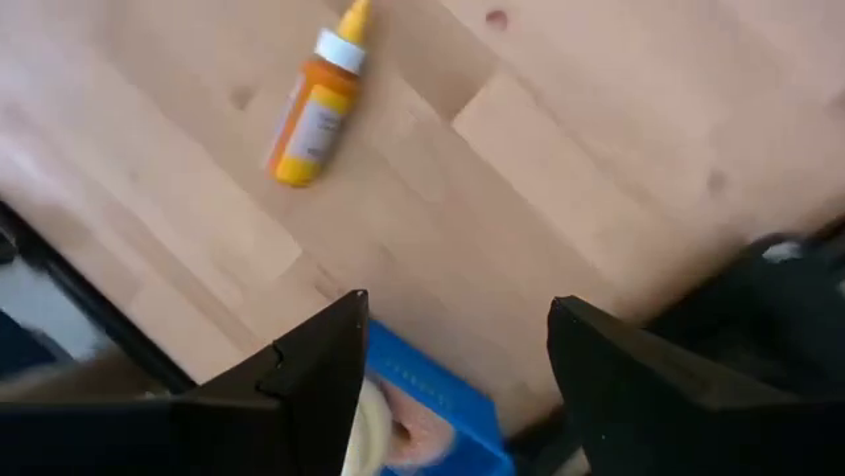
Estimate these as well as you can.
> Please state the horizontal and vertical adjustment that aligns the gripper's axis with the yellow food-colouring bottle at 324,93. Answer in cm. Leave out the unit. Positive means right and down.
-6.9, -4.5
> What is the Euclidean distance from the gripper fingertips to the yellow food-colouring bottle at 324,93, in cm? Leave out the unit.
19.2
